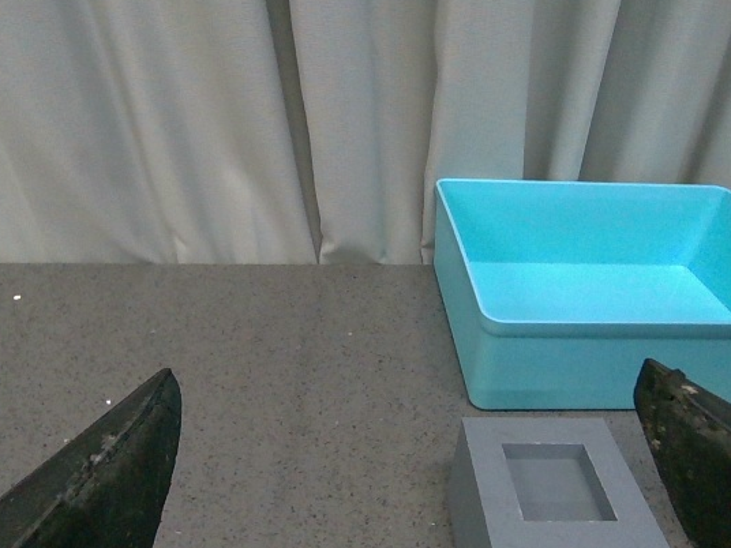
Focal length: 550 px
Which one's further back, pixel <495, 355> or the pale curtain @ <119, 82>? The pale curtain @ <119, 82>.
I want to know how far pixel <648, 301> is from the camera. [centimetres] 58.8 centimetres.
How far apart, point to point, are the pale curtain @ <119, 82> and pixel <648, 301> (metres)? 0.580 metres.
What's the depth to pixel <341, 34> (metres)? 0.476 metres.
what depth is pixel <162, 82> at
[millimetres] 504 millimetres.
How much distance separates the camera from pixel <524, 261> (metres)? 0.634 metres.
